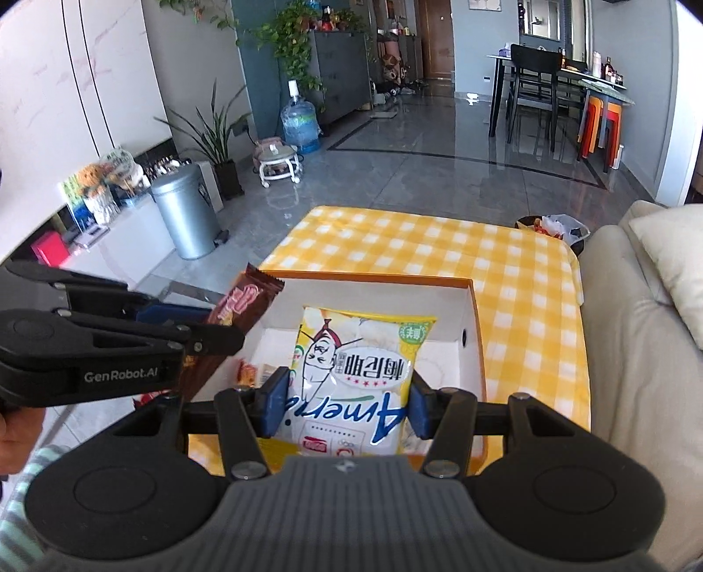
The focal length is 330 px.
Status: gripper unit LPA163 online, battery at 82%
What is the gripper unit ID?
LPA163

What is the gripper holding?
The gripper is holding a yellow and white snack bag.

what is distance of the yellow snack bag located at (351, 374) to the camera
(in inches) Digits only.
4.9

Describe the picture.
A gripper holds a snack bag over an open box on a yellow checkered tablecloth in a living room, with another gripper holding a brown packet at the left.

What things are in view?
Grippers, snack bag, brown packet, open box, checkered tablecloth, sofa, bin, plants, water jug, table, chairs, stools

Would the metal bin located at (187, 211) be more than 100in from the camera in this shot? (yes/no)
no

